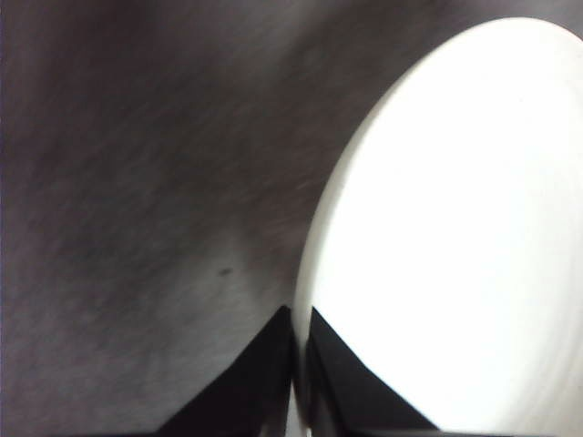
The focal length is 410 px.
Taking depth into account, what's the distance between the white plate @ [455, 247] and the point at [516, 87]?
A: 33mm B: 70mm C: 16mm D: 148mm
B
What distance is the white plate @ [455, 247] from the camera at?
A: 177mm B: 370mm
A
At what distance from the camera does the point at [471, 294] appear?
A: 186mm B: 93mm
A
Tell me how far it is between the point at [293, 161] and the point at [528, 410].
A: 315mm B: 49mm C: 91mm D: 169mm
D
